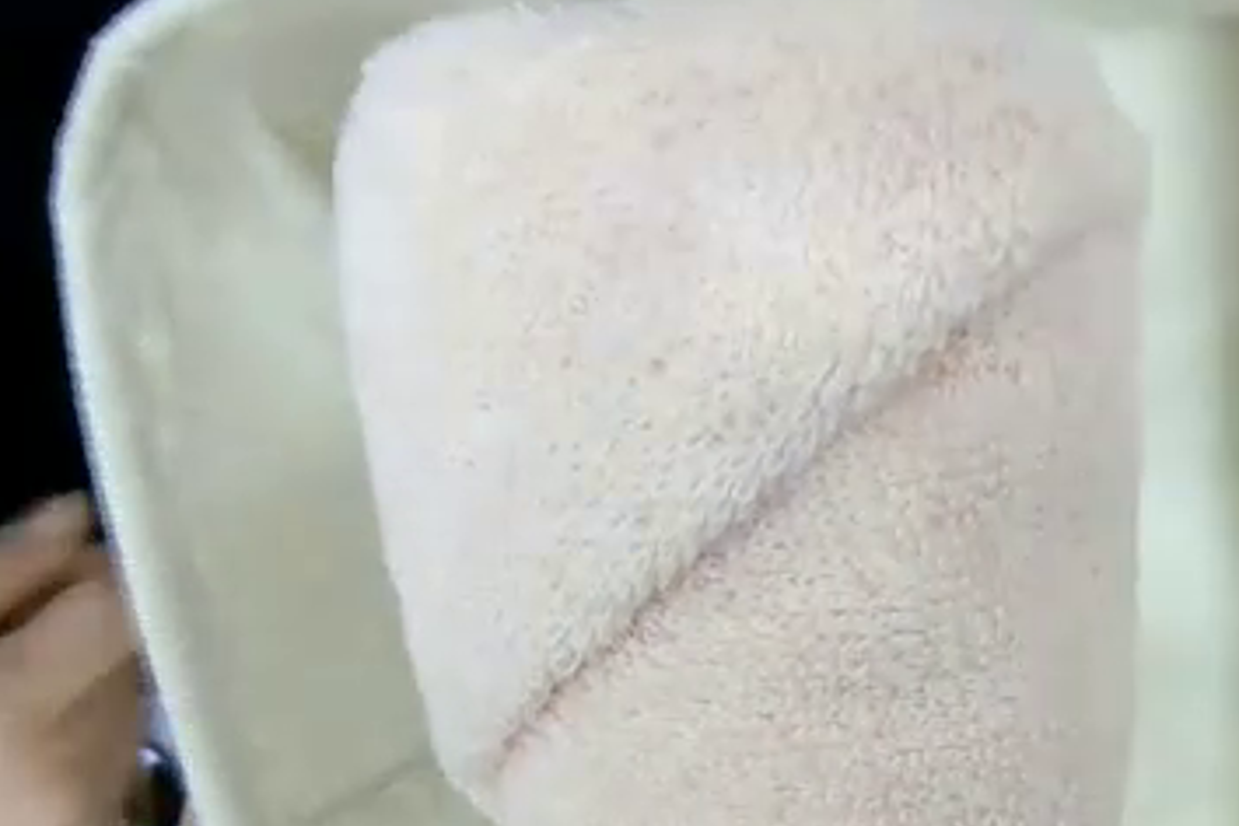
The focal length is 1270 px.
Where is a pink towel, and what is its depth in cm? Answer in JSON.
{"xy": [743, 558], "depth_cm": 9.4}
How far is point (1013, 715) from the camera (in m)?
0.102
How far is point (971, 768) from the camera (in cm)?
10.2
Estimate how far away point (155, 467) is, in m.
0.173
